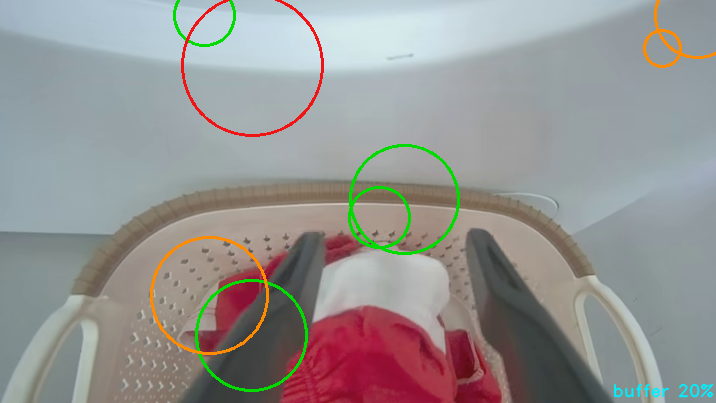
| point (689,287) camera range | 43.4cm. |
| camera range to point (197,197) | 23.8cm. |
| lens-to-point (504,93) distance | 18.5cm. |
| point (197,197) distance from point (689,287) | 58.8cm. |
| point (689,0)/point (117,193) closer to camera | Point (689,0). |
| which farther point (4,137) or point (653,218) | Point (653,218). |
